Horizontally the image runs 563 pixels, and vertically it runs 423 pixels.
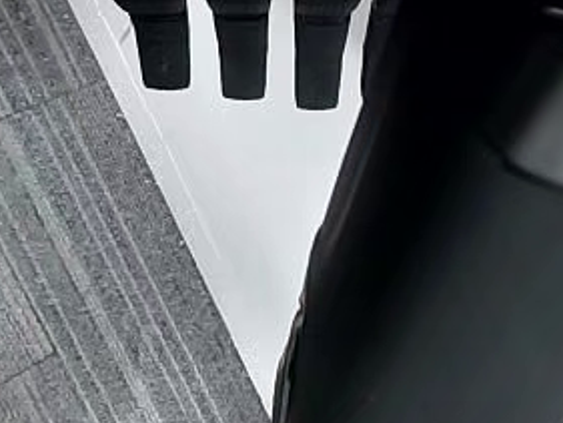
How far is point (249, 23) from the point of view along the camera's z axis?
0.14m

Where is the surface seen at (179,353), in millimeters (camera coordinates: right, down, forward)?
(-100, 139, 613)

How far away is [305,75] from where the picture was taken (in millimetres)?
150

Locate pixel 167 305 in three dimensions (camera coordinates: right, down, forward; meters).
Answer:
(-0.112, 0.091, 0.608)

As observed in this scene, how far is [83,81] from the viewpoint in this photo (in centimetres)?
56.8

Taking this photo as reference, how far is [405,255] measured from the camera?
49 mm

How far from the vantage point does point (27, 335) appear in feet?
1.83

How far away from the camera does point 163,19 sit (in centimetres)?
12.9

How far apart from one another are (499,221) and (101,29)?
529 mm

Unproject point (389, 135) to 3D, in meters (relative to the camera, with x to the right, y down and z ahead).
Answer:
(0.009, -0.006, 0.048)

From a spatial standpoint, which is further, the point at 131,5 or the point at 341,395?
the point at 131,5

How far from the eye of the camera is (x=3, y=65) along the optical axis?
0.54 metres

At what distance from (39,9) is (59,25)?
0.073 ft

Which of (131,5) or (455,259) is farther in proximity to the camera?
(131,5)

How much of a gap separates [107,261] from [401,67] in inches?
22.35

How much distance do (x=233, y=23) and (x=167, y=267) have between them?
0.49m

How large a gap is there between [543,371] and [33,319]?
1.864 feet

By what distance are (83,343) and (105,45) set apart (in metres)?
0.28

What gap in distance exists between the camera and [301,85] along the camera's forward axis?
0.506ft

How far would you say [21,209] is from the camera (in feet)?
1.81
